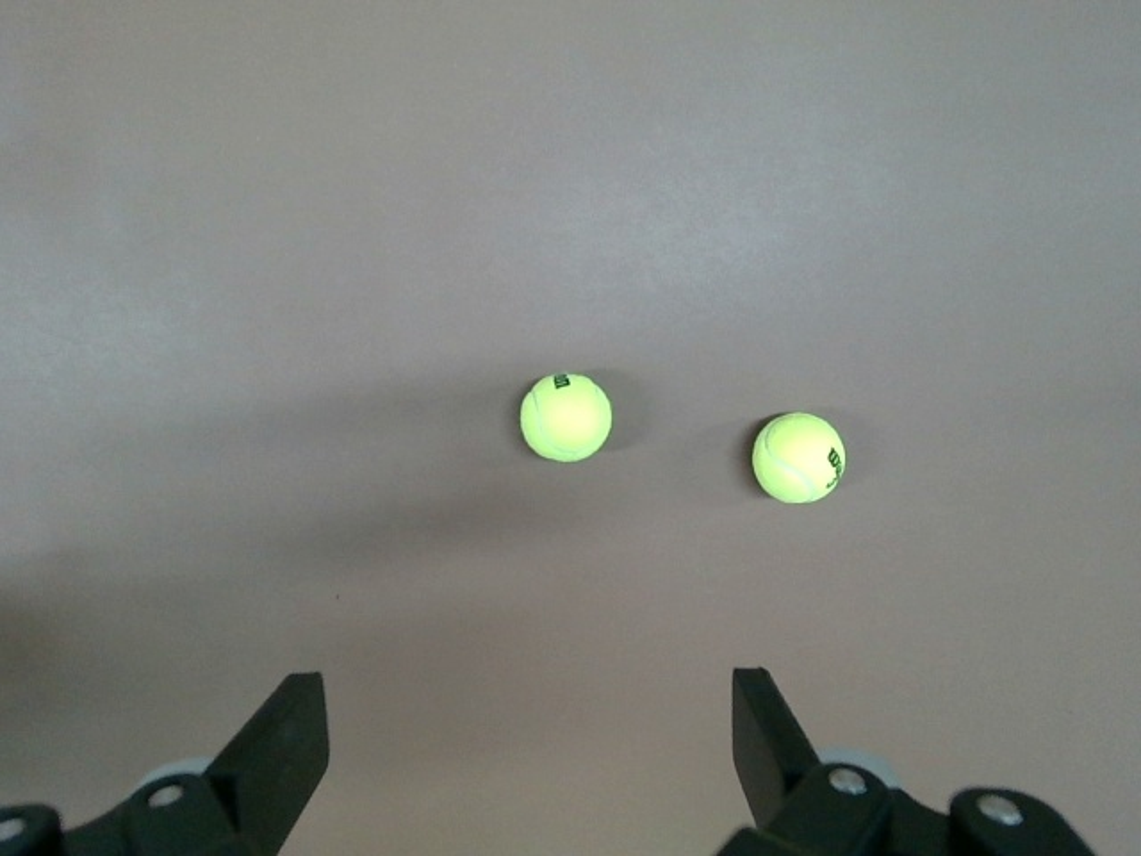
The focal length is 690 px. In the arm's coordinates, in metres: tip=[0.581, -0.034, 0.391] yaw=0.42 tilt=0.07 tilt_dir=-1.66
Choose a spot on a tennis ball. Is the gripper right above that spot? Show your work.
Tennis ball: pixel (564, 414)
Where the gripper would land: (570, 432)
Error right in the picture ~ -0.005 m
Error up in the picture ~ 0.012 m
Picture right, in the arm's axes = (cos(yaw), sin(yaw)) = (cos(0.42), sin(0.42)) = (0.913, 0.408)
Picture up, in the arm's axes = (-sin(yaw), cos(yaw)) = (-0.408, 0.913)
Move = error right * picture right + error up * picture up = -0.005 * (0.913, 0.408) + 0.012 * (-0.408, 0.913) = (-0.009, 0.009) m
New position = tip + move = (0.581, -0.034) + (-0.009, 0.009) = (0.572, -0.025) m
Distance to move = sqrt((-0.009)**2 + 0.009**2) = 0.013 m
Lined up (within 0.02 m)? 0.013 < 0.02, so yes
